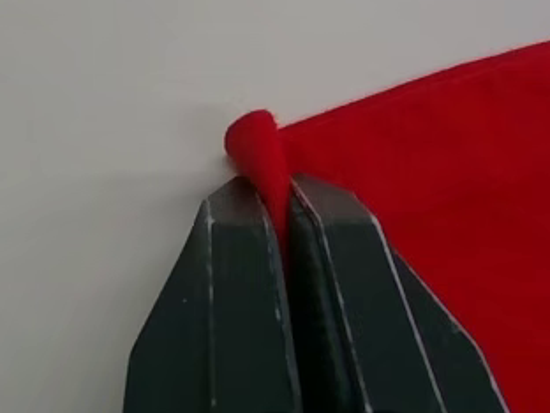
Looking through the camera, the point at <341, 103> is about 0.107 m away.
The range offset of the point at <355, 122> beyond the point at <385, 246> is 0.033 m.
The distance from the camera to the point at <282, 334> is 0.064 m.
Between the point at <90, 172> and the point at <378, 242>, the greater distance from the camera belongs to the point at <90, 172>.
